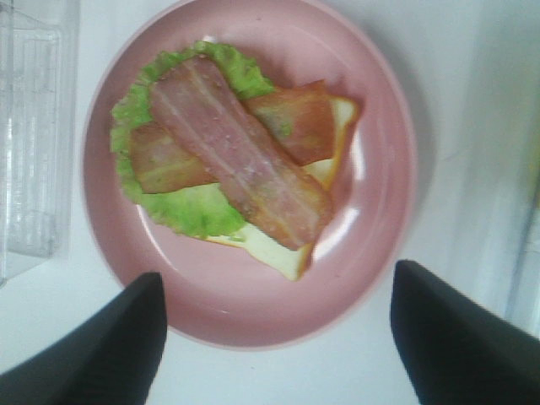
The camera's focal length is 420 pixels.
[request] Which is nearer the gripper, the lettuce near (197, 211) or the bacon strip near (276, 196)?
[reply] bacon strip
